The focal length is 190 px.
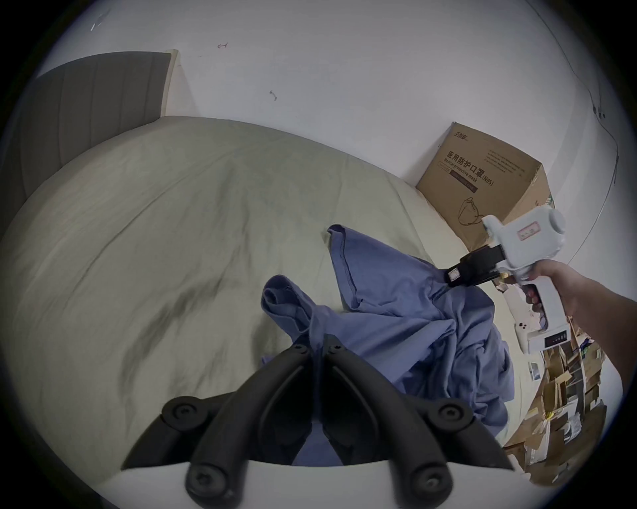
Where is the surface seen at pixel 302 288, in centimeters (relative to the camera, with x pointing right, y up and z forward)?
(-1.8, -3.6, 20.3)

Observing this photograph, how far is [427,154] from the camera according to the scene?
2.881ft

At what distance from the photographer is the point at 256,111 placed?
69.6cm

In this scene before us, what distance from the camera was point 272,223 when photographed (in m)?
0.26

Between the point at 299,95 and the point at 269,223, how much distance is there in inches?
31.84

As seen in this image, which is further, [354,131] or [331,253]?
[354,131]

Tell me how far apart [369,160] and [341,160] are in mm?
323

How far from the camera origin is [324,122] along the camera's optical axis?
769 mm

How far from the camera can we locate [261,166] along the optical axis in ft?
1.26

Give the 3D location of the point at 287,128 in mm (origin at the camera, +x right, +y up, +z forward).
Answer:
(-151, 619, 777)

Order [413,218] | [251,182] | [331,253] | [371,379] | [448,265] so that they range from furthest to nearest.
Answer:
[413,218] → [448,265] → [251,182] → [331,253] → [371,379]

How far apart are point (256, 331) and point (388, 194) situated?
23.31 inches

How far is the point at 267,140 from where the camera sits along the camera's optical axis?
1.854ft

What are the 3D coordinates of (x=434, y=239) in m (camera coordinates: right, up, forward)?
(0.331, 0.045, 0.474)

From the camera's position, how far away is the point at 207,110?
25.18 inches

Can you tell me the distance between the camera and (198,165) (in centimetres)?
30.2

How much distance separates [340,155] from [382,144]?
287 millimetres

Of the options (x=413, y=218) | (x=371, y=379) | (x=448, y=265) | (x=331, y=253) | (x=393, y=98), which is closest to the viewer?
(x=371, y=379)

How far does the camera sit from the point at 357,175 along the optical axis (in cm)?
61.3

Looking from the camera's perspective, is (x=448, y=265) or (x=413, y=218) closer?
(x=448, y=265)

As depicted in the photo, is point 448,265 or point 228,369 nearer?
point 228,369

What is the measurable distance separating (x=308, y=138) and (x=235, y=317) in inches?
36.39

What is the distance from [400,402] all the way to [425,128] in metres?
1.18
